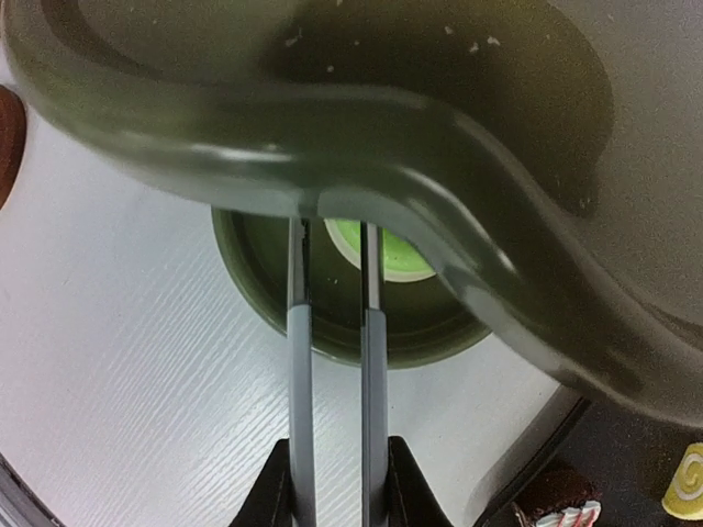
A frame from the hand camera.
- Camera distance of the surface at column 40, row 260?
- Approximately 17.6 cm
- the depth at the surface at column 276, row 396?
- Approximately 17.7 cm
- For this image, determine the depth of the surface at column 99, row 182.
- Approximately 17.9 cm
- Can you tell how far the surface at column 277, row 399 is from the camera?
- Approximately 17.7 cm
- How long would a straight line from the surface at column 469, row 404 to the surface at column 40, row 260 be?
- Approximately 25.8 cm
- Is the surface at column 469, row 404 nearer than 26 cm to the camera or not?
- Yes
- Taking depth into account, what's the distance between the surface at column 573, row 400 and the surface at column 99, row 182?
- Approximately 29.6 cm
